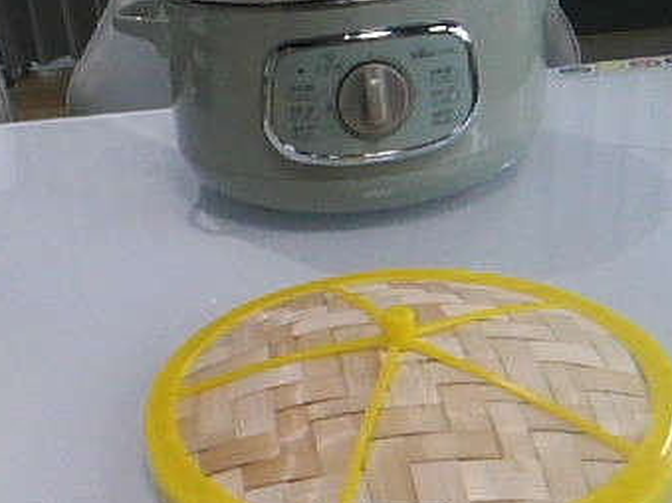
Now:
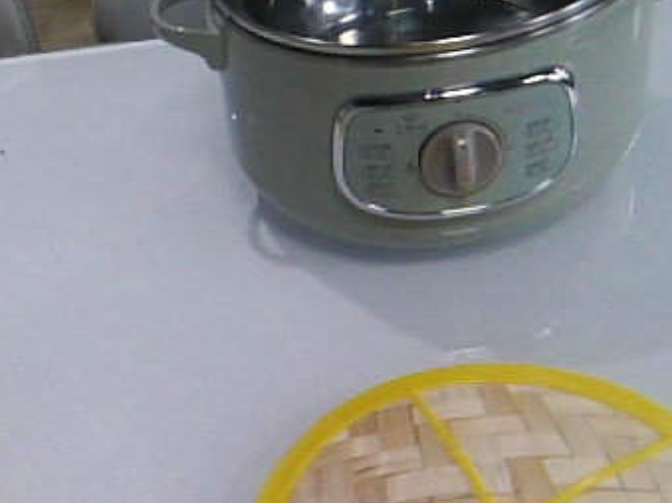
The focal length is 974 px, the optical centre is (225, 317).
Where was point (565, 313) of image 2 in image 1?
[474, 255]
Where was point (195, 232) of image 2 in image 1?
[139, 218]
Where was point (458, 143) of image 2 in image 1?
[371, 82]
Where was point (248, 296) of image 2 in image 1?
[183, 254]
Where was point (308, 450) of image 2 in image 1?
[223, 325]
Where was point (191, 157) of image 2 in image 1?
[142, 176]
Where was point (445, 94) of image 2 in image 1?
[359, 35]
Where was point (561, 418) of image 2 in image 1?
[461, 290]
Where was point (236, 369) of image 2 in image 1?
[165, 297]
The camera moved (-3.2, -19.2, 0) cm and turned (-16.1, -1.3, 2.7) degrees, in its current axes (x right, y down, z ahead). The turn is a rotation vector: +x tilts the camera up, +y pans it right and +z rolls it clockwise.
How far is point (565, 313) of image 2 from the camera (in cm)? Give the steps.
Match in image 1: (474, 255)
Lens distortion: small
With the camera's turn undone = (474, 255) rotated by (16.1, 1.3, -2.7) degrees = (504, -47)
Disparity in y = -47 - 313 = -360 px
Pixels from centre = -47 - 317 = -364 px
Depth = (focal length * move down - pixels from centre * move ahead) / disparity = (974 * (-19.2) - (-364) * 0) / (-360) = (-18700.8 - 0) / (-360) = -18700.8 / (-360) = 51.9 cm
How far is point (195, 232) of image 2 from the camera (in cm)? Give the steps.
Match in image 1: (139, 218)
Lens distortion: small
With the camera's turn undone = (139, 218) rotated by (16.1, 1.3, -2.7) degrees = (144, -70)
Disparity in y = -70 - 232 = -302 px
Pixels from centre = -70 - 317 = -387 px
Depth = (focal length * move down - pixels from centre * move ahead) / disparity = (974 * (-19.2) - (-387) * 0) / (-302) = (-18700.8 - 0) / (-302) = -18700.8 / (-302) = 61.9 cm
